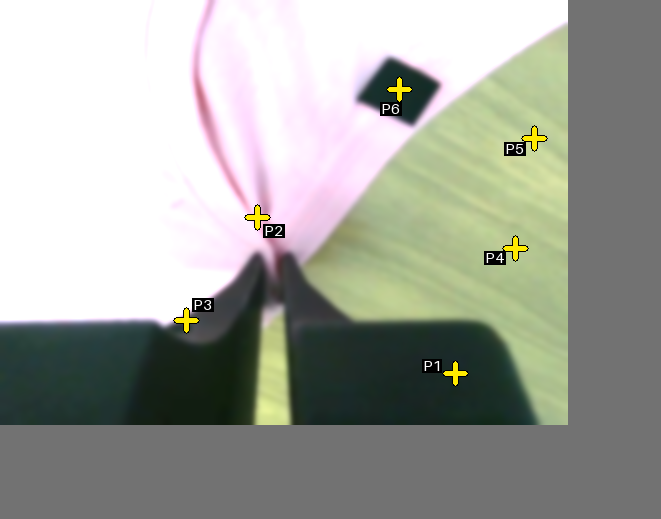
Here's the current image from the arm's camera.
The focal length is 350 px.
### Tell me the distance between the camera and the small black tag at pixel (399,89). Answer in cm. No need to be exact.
12

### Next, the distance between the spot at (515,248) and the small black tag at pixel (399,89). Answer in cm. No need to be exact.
9

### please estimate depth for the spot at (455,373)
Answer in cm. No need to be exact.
3

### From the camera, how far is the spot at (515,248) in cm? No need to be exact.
15

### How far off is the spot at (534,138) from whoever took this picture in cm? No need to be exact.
13

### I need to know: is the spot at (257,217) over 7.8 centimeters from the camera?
Yes.

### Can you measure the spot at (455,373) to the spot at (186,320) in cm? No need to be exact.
6

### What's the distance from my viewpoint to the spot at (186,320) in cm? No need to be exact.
8

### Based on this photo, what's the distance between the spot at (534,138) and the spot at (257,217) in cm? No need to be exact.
11

